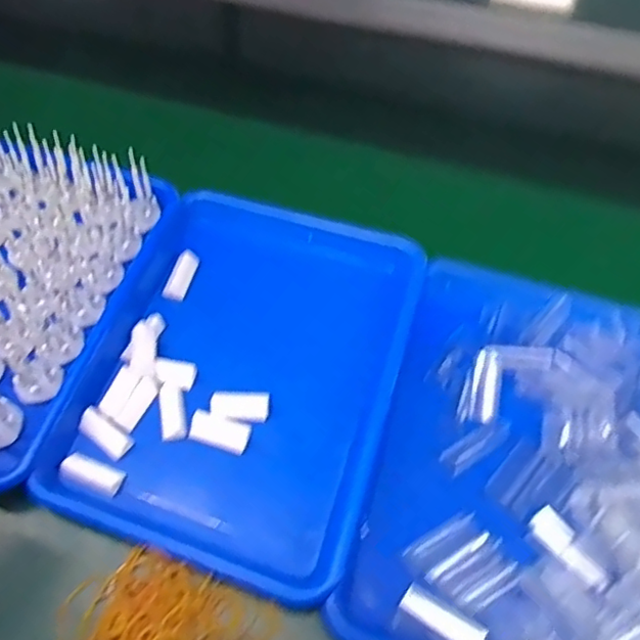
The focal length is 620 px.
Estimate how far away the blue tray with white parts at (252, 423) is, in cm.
53.0
